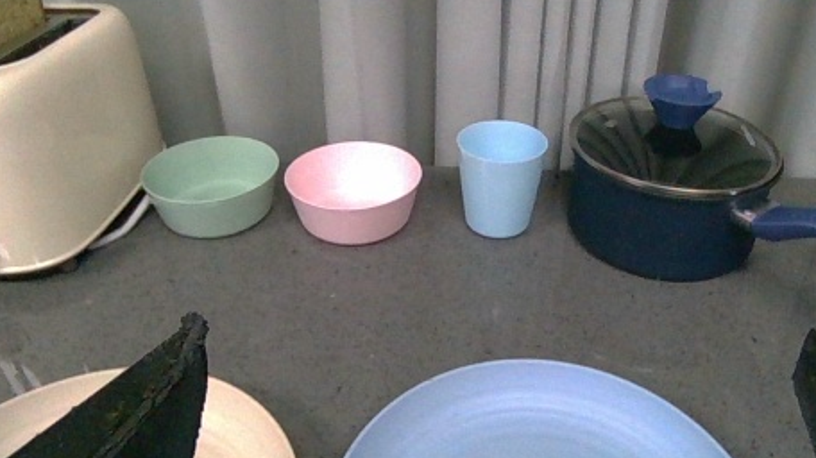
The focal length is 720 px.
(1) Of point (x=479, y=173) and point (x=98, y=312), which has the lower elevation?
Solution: point (x=98, y=312)
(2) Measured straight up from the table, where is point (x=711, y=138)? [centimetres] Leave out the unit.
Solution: 9.3
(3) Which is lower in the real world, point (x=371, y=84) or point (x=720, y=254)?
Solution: point (x=720, y=254)
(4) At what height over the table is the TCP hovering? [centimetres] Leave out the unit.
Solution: 27.9
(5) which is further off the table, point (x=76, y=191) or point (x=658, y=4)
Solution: point (x=658, y=4)
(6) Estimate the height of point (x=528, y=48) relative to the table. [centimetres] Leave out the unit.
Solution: 13.1
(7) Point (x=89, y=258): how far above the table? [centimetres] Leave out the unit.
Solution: 0.0
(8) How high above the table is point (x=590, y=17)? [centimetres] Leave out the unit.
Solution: 16.2
